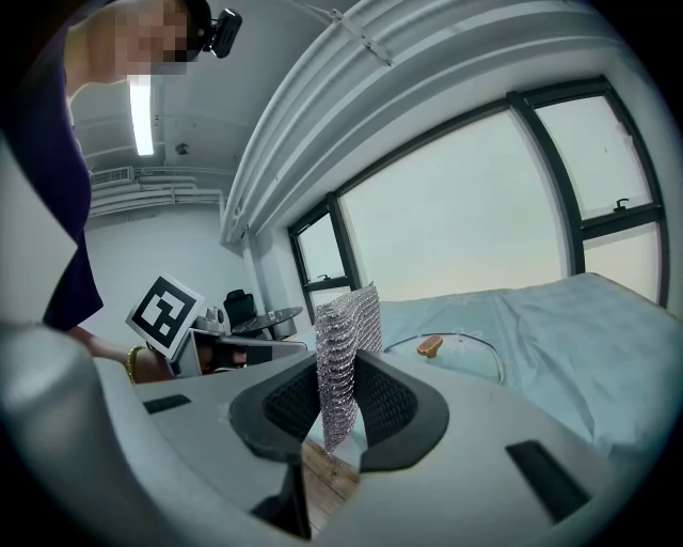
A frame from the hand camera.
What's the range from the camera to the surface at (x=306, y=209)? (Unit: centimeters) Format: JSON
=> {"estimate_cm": 183.5}
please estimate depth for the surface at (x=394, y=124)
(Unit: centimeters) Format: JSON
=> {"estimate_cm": 75.4}
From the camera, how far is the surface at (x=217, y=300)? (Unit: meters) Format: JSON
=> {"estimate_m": 2.255}
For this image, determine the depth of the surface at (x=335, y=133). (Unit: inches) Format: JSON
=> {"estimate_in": 39.7}
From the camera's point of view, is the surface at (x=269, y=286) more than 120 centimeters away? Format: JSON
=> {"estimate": true}
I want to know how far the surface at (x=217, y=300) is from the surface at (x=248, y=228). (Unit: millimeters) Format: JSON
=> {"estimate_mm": 1302}
